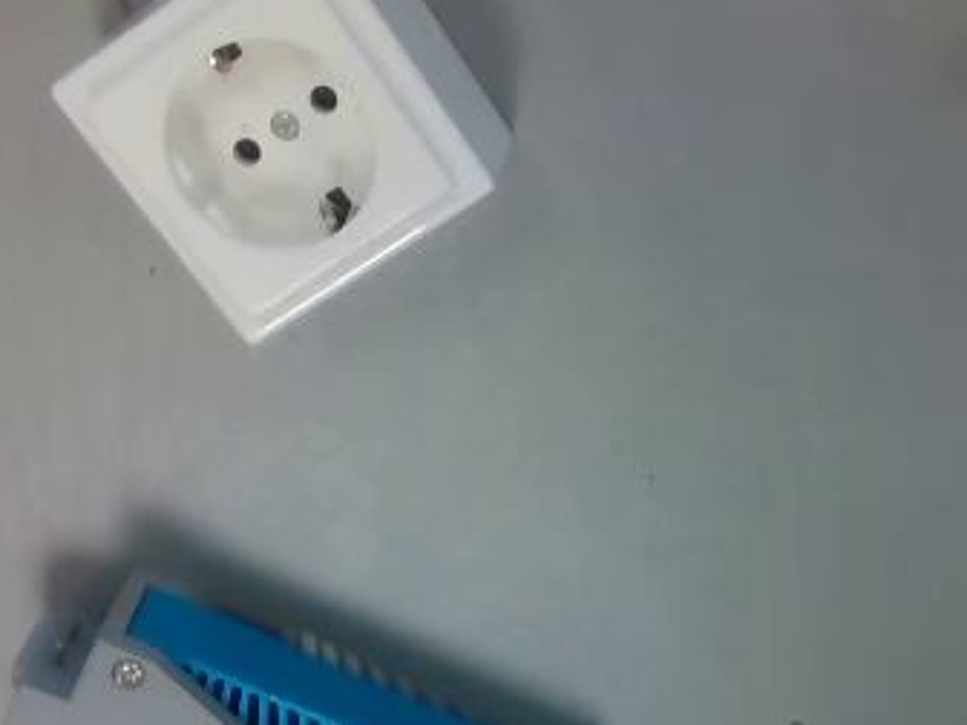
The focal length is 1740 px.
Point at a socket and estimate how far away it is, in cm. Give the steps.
Pixel: (294, 122)
Edges: (141, 211), (431, 18)
Span in pixels = √((431 - 141)² + (211 - 18)²) = 348 px
Real span ≈ 7.0 cm
Depth = focal length × real span / span in pixels = 1740 × 7.0 / 348 = 35.0 cm
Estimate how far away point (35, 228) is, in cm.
38.9
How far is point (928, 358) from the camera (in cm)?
40.8
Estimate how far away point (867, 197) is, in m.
0.39
